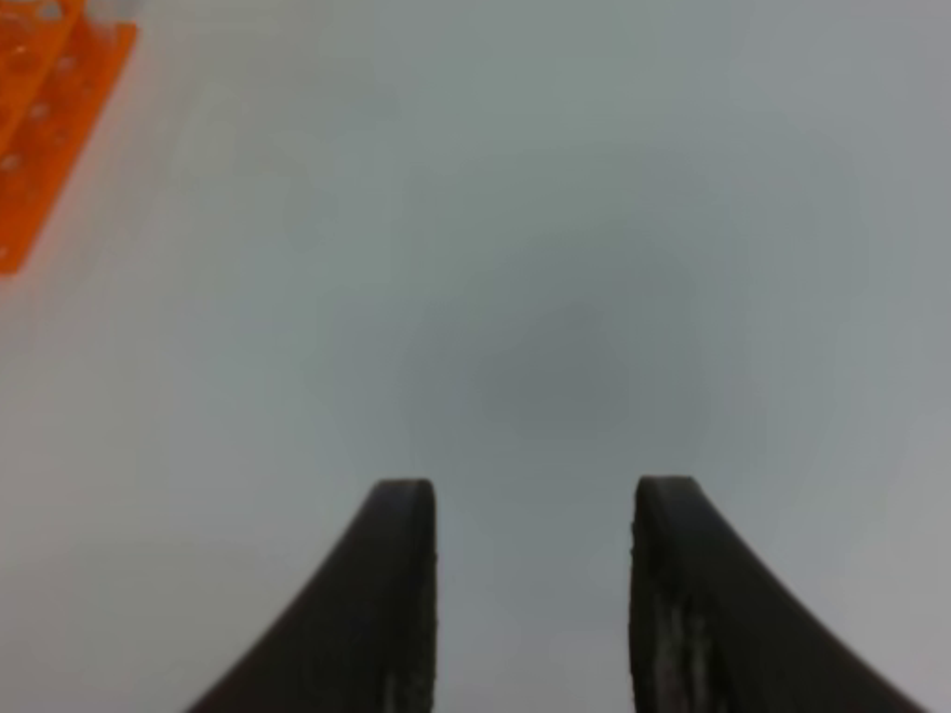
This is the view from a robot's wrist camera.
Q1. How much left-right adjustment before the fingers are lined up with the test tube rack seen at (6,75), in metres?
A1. Left: 0.195 metres.

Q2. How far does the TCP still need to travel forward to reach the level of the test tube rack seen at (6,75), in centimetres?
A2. About 34.7 centimetres.

